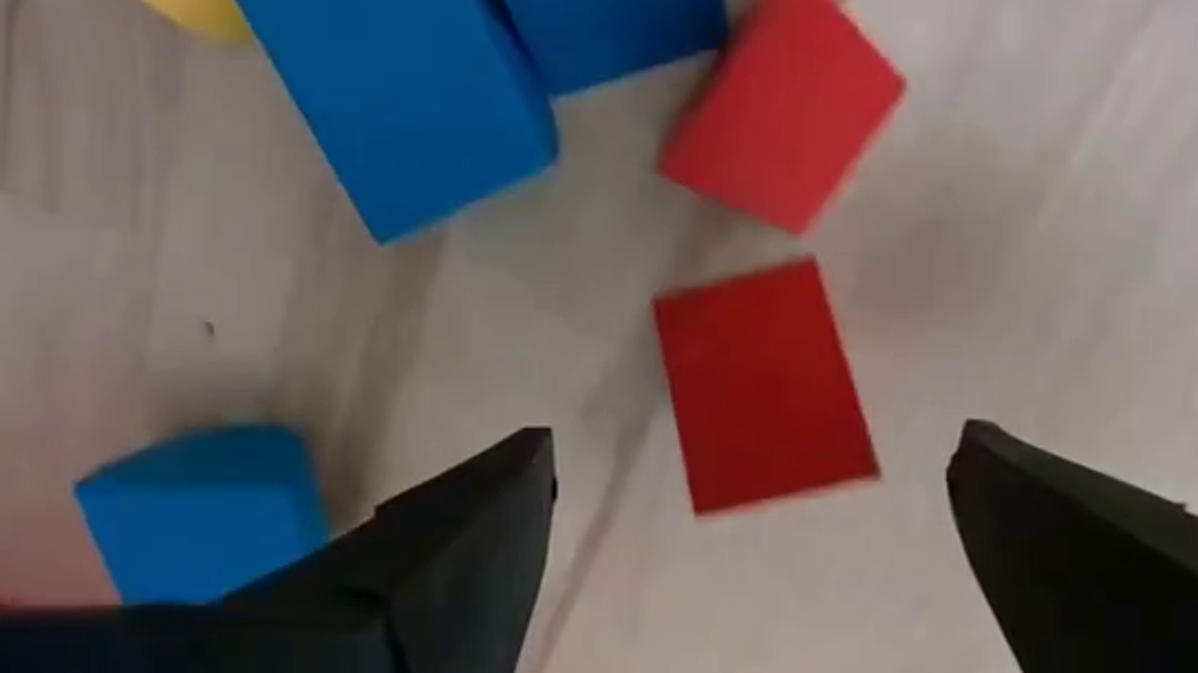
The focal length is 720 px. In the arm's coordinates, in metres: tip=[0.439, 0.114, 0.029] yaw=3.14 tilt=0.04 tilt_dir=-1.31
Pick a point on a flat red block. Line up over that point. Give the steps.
Flat red block: at (764, 385)
Where the gripper would land: (745, 431)
Error right in the image ≈ 0.003 m
Error up in the image ≈ 0.006 m
Image right, in the arm's axes = (cos(yaw), sin(yaw)) = (cos(3.14), sin(3.14)) = (-1.000, 0.002)
Image up, in the arm's axes = (-sin(yaw), cos(yaw)) = (-0.002, -1.000)
Move = error right · image right + error up · image up = 0.003 · (-1.000, 0.002) + 0.006 · (-0.002, -1.000) = (-0.003, -0.006) m
Goal = tip + move = (0.439, 0.114) + (-0.003, -0.006) = (0.436, 0.108) m
Distance to move = √((-0.003)² + (-0.006)²) = 0.007 m
Already lined up (within 0.02 m)? 0.007 < 0.02, so yes
